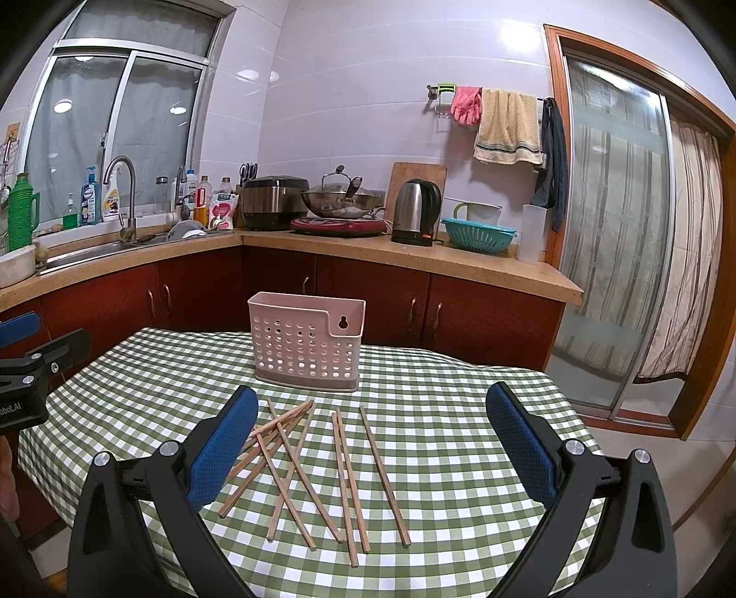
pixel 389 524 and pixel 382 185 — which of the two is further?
pixel 382 185

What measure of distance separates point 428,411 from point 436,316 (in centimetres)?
37.0

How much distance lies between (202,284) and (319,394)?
685 mm

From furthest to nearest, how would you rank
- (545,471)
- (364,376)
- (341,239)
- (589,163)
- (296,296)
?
(589,163) → (341,239) → (364,376) → (296,296) → (545,471)

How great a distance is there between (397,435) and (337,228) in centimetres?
74.3

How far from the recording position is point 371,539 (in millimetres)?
216

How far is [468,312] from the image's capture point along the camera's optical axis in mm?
716

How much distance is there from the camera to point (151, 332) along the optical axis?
22.09 inches

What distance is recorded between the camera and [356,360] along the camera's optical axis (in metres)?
0.450

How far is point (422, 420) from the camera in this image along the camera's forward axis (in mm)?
406

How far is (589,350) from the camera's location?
4.080 feet

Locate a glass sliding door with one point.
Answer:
(612, 221)

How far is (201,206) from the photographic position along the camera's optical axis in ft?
3.638

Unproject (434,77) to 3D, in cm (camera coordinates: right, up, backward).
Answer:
(31.1, 112.8, -99.3)

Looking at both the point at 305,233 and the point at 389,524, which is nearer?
the point at 389,524

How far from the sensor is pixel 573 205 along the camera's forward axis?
3.664 ft

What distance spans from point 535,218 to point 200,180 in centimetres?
147.6

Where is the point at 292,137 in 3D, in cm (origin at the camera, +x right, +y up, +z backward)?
(-46.0, 101.8, -139.5)
